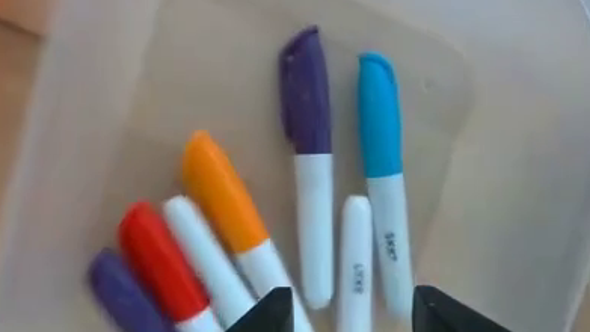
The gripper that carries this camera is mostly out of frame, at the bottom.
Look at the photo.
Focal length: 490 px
Question: Depth reading at the blue marker @ (381, 116)? Roughly is fine.
Answer: 158 mm

Question: How far should you strafe to line up with the blue marker @ (381, 116)? Roughly is fine.
Answer: right 10 mm

Question: Vertical offset of the blue marker @ (381, 116) w.r.t. gripper axis, gripper frame. Roughly is fine.
Answer: up 35 mm

